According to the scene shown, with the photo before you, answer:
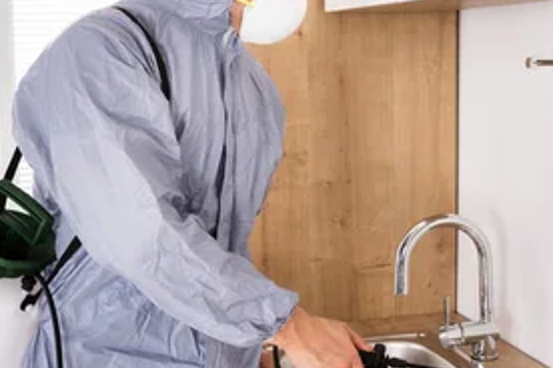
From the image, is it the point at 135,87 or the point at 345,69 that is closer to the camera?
the point at 135,87

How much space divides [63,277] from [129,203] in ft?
0.86

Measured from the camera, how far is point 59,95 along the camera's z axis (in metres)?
1.36

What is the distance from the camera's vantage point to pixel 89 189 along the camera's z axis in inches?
52.0

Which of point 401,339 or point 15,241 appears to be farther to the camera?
point 401,339

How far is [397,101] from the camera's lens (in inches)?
91.1

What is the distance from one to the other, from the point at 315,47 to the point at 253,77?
2.09 ft

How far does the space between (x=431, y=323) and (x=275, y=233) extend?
0.40 m

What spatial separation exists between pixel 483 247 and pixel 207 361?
2.36ft

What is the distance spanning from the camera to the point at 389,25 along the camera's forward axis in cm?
229

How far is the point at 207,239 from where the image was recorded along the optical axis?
4.41 feet

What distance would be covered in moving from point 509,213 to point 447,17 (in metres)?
0.49

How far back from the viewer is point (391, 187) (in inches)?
91.6

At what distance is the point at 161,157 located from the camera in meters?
1.39

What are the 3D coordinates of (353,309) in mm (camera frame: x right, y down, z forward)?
(172, 280, 2346)

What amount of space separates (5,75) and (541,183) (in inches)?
65.6

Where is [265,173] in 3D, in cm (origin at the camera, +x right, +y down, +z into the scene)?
(-2, -2, 161)

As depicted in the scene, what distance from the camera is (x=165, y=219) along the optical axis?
131 cm

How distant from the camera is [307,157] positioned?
228 centimetres

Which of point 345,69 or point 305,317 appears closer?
point 305,317

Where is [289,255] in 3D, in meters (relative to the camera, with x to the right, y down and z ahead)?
(0.03, 0.16, 2.29)
